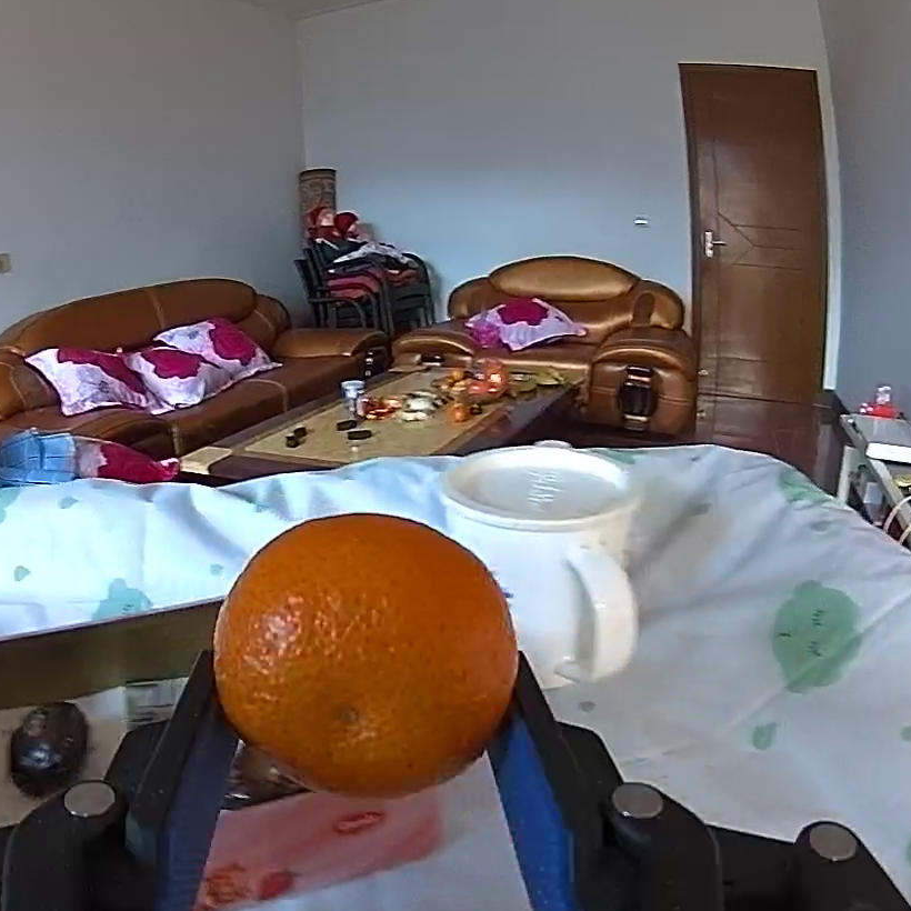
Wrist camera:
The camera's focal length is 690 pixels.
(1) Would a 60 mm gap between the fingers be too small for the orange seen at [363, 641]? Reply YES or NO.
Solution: NO.
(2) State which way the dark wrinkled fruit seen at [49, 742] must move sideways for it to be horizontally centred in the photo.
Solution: right
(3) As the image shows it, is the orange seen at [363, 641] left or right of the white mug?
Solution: left
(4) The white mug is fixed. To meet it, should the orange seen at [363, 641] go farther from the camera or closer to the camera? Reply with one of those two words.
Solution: farther
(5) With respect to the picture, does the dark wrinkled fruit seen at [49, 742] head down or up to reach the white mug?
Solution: up
